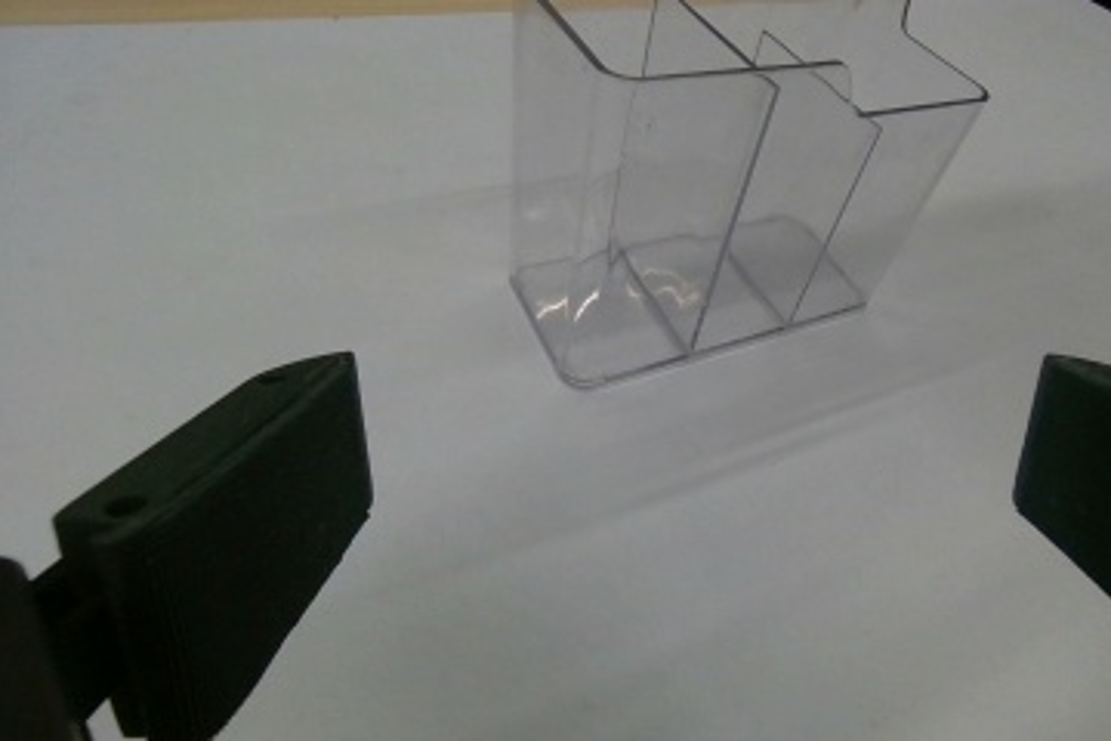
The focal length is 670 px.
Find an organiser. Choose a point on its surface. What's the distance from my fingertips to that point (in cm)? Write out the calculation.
Where the fingertips would meet: at (708, 382), depth ≈ 11.2 cm
Organiser: at (742, 131), depth ≈ 15.5 cm
Ahead = object depth − fingertip depth = 15.5 − 11.2 = 4.3 cm
Right of the fingertips ≈ 1.2 cm
Down from the fingertips ≈ -5.7 cm
Distance = √(ahead² + right² + down²) = √(4.3² + 1.2² + (-5.7)²) = 7.2 cm
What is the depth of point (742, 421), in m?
0.211
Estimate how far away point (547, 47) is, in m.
0.154
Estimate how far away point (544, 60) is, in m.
0.157
